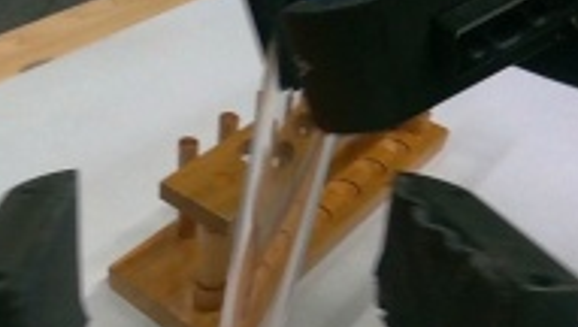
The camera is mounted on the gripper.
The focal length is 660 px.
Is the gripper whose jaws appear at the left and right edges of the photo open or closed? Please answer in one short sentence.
The gripper is open.

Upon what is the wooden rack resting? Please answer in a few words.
On a white surface.

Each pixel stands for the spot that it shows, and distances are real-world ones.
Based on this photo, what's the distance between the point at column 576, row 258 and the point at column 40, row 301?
~366mm

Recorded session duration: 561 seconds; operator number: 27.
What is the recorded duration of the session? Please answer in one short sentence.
The recorded session duration is 561 seconds.

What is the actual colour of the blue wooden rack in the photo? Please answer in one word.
Brown.

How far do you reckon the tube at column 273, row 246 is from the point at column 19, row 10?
~2064mm

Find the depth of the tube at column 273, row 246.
~128mm

